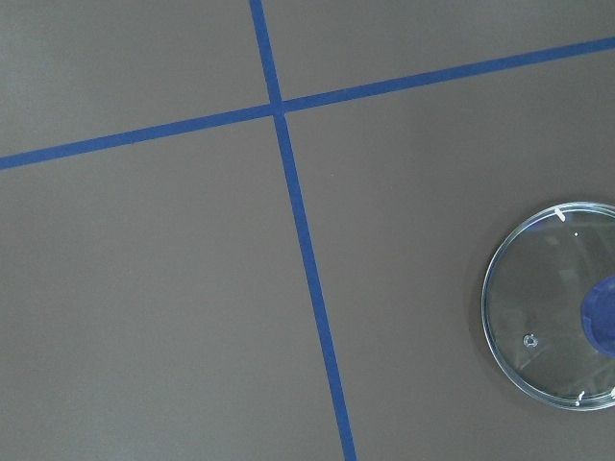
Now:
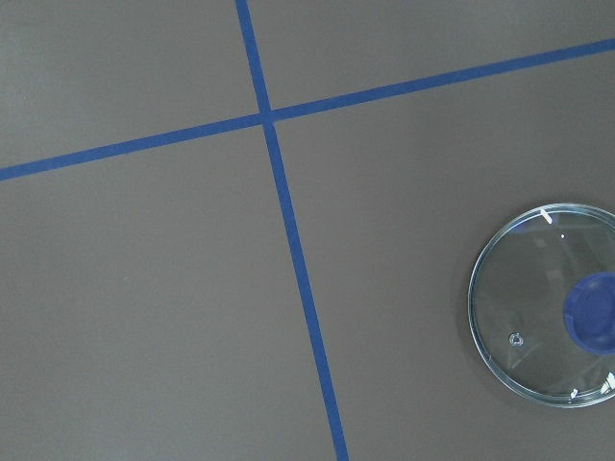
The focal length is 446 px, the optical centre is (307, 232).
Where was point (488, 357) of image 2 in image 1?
[500, 358]
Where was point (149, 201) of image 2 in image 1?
[155, 193]
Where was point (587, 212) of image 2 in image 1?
[604, 211]
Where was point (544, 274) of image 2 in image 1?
[558, 274]
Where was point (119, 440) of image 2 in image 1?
[122, 438]
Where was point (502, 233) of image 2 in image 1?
[516, 233]
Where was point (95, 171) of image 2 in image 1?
[99, 161]
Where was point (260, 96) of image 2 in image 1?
[271, 87]
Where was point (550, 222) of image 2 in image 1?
[563, 220]
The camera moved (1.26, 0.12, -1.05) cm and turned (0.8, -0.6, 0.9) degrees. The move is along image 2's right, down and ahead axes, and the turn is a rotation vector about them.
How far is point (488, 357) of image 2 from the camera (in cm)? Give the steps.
In image 1: (500, 358)
Lens distortion: small
Corrected for the turn = (500, 358) rotated by (-0.8, 0.6, -0.9) degrees = (508, 362)
Disparity in x = 508 - 488 = 20 px
Pixels from centre = 508 - 307 = 201 px
Depth = (focal length · move right - pixels from centre · move ahead) / disparity = (446 · 1.26 - 201 · (-1.05)) / 20 = (561.96 - (-211.05)) / 20 = 773.01 / 20 = 38.7 cm
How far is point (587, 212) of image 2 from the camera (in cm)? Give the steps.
In image 1: (604, 211)
Lens distortion: small
Corrected for the turn = (604, 211) rotated by (-0.8, 0.6, -0.9) degrees = (610, 212)
Disparity in x = 610 - 587 = 23 px
Pixels from centre = 610 - 307 = 303 px
Depth = (focal length · move right - pixels from centre · move ahead) / disparity = (446 · 1.26 - 303 · (-1.05)) / 23 = (561.96 - (-318.15)) / 23 = 880.11 / 23 = 38.3 cm
